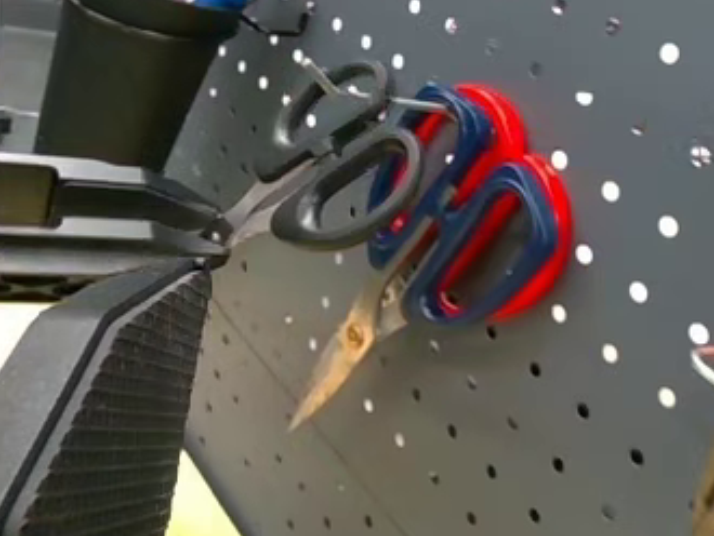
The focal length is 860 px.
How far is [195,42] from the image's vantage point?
0.384 metres

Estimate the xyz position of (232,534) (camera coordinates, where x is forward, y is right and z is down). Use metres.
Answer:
(0.477, -0.066, 0.144)

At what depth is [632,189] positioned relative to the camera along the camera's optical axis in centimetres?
26.8

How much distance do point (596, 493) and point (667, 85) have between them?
142 mm

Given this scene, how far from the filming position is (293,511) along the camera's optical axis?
1.586ft

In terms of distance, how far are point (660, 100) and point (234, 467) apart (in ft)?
1.183

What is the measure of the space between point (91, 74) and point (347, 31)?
120mm

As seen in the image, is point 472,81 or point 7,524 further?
point 472,81

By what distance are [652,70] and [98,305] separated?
21.8 centimetres

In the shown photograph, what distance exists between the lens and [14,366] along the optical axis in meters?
0.076

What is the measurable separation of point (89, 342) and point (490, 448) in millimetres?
282

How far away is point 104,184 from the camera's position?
0.262 m

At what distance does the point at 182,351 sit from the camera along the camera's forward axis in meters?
0.098

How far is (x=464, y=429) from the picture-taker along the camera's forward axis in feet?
1.159

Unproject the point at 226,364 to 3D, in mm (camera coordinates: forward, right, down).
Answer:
(521, -77, 57)

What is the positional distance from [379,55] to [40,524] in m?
0.325

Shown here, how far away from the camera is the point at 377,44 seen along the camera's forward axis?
369 mm

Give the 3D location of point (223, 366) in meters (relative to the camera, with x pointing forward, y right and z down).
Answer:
(0.523, -0.078, 0.058)

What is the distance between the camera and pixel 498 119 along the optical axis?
0.296m
